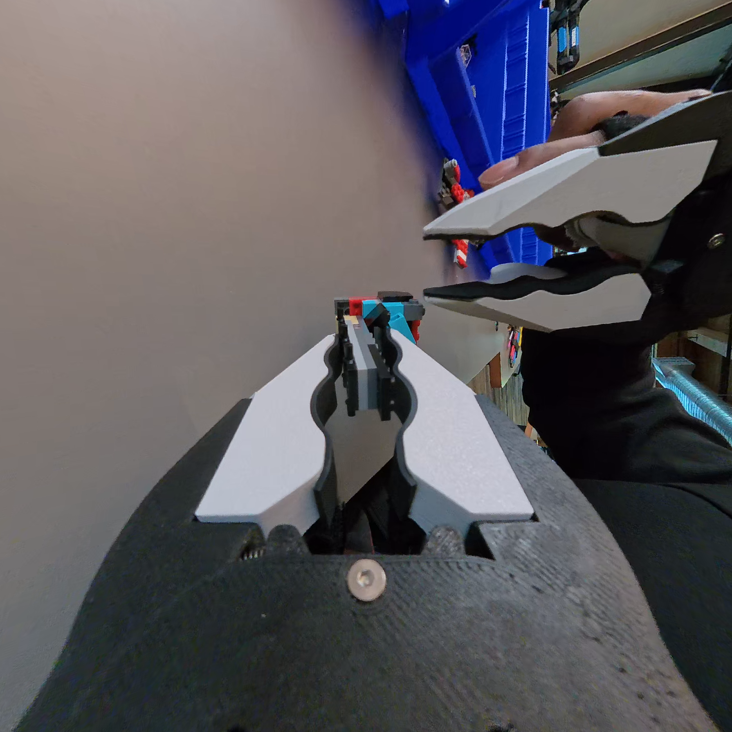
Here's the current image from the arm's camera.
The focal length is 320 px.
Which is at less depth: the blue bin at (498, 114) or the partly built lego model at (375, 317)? partly built lego model
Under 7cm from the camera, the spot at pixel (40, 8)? no
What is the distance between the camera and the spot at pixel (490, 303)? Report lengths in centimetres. 14
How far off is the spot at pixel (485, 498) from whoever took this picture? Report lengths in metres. 0.07
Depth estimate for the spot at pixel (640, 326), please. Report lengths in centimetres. 15
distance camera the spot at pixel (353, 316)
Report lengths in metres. 0.16
